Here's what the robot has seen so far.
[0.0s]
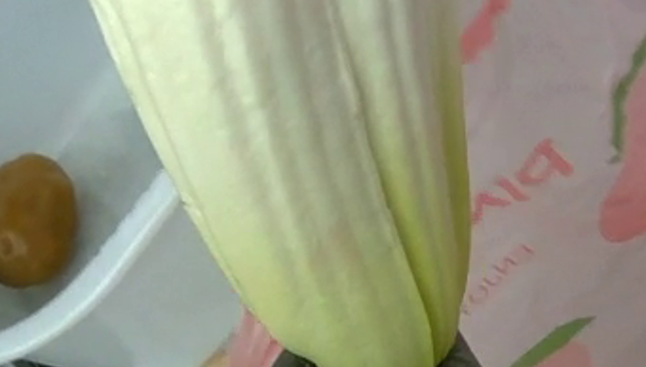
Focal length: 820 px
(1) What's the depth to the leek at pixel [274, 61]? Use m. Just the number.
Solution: 0.093
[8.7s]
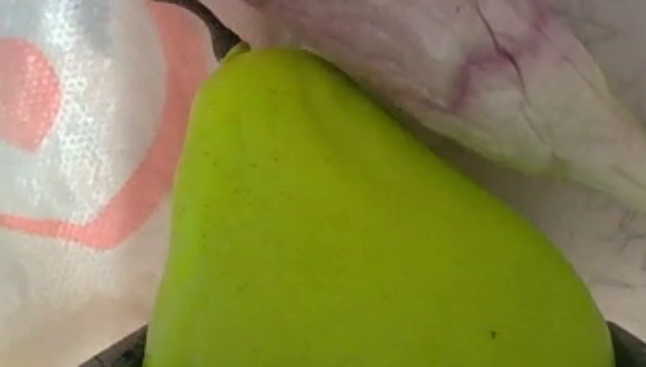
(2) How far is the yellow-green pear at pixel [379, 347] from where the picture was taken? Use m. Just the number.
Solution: 0.103
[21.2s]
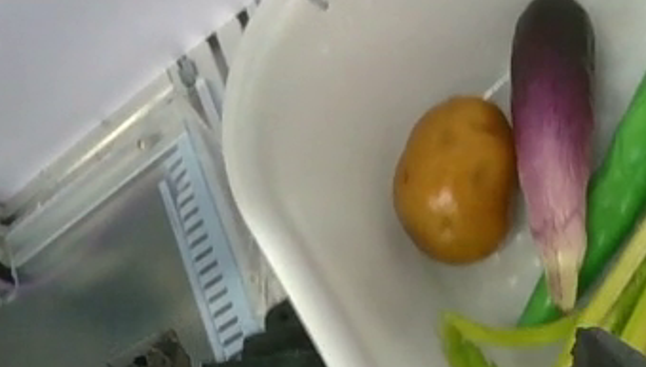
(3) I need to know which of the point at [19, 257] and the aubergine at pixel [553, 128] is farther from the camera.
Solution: point at [19, 257]
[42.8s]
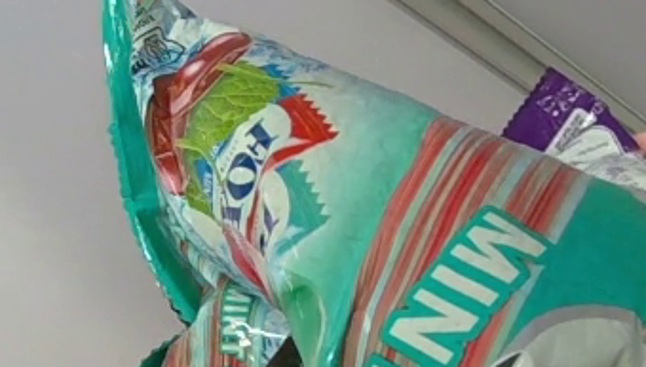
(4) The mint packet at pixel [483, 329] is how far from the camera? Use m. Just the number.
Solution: 0.093
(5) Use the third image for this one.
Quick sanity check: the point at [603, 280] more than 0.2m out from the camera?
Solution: yes
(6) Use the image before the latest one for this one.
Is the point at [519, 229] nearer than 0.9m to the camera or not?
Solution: yes
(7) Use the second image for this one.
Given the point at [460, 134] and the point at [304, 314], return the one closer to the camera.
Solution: point at [304, 314]
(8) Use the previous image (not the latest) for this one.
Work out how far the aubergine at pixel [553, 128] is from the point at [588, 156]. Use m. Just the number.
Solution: 0.023
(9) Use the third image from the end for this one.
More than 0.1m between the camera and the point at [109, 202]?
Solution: yes
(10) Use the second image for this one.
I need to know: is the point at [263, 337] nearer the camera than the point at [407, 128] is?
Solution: yes
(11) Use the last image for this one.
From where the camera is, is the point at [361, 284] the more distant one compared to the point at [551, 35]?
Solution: no
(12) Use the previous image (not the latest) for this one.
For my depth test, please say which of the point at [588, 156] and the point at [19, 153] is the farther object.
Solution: point at [19, 153]
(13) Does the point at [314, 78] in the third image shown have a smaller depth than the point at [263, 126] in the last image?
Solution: no
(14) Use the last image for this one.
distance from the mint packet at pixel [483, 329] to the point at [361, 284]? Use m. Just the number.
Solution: 0.016
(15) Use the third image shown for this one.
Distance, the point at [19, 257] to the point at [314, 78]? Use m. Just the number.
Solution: 0.371
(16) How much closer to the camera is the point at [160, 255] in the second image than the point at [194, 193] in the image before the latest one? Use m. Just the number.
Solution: 0.413
